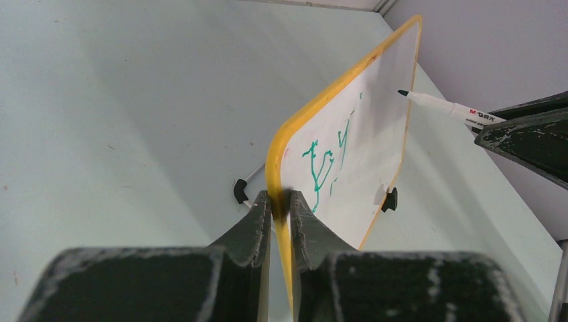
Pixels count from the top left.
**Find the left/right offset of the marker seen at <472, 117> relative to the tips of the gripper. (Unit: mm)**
123mm right

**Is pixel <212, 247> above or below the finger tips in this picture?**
Below

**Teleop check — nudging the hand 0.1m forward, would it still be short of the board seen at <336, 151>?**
No

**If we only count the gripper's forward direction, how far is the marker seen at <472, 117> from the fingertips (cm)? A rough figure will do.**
6cm

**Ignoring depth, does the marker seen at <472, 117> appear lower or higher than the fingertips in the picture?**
Higher

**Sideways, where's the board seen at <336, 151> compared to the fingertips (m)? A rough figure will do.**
0.03m right

